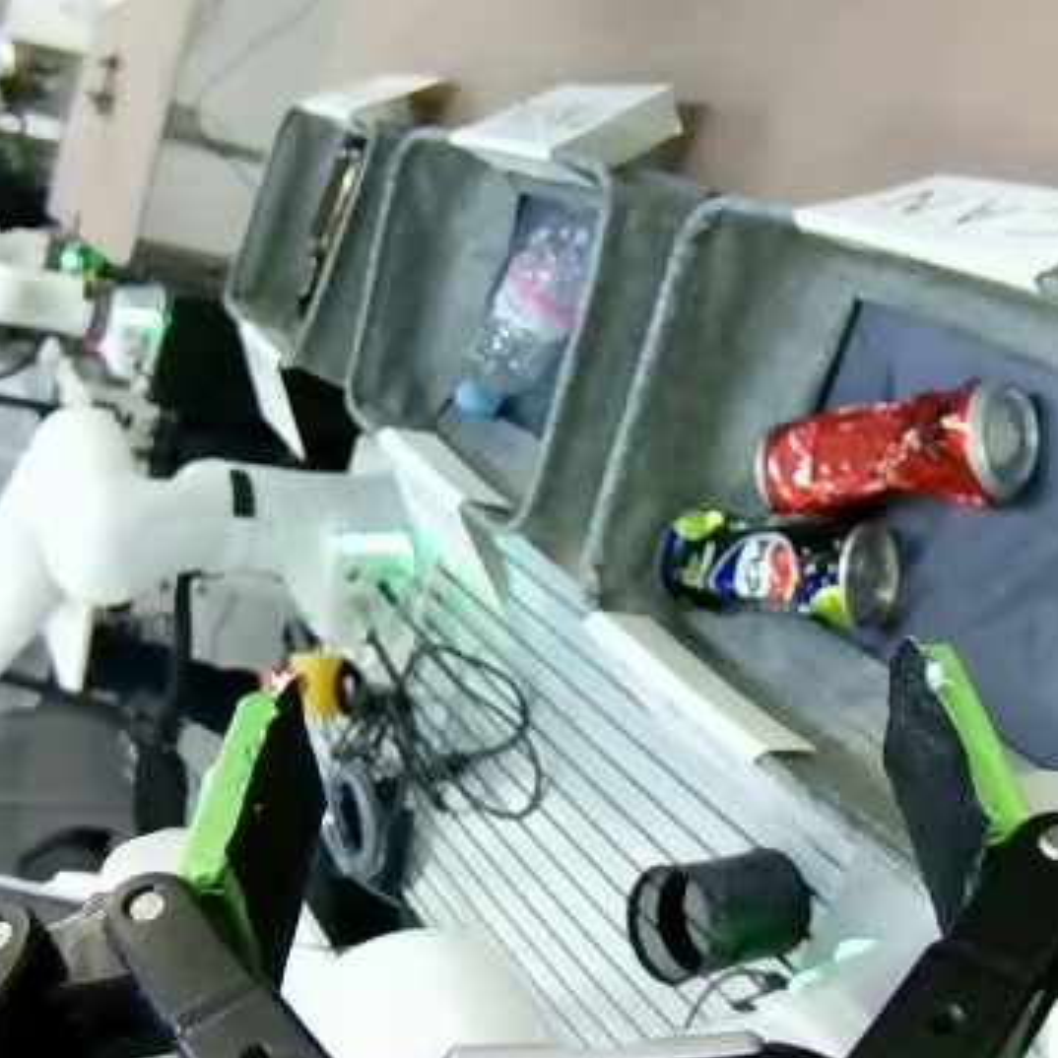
Which direction must the dark can located at [814, 568] be moved, horizontally, to be centred in the photograph? left
Based on the image, is the dark can located at [814, 568] less than 0.02 m across? nope
which way must the crushed red can located at [958, 444] travel sideways to end up centred in the photo? left
